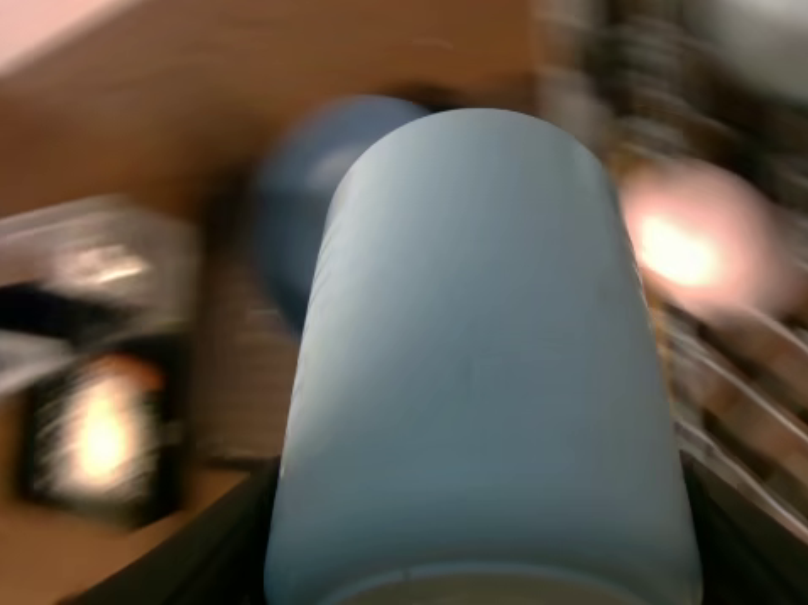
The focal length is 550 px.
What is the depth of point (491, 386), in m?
0.069
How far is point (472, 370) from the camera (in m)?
0.070
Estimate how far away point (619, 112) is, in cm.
35.0
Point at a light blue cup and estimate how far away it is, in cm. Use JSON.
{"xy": [484, 487], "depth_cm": 6.2}
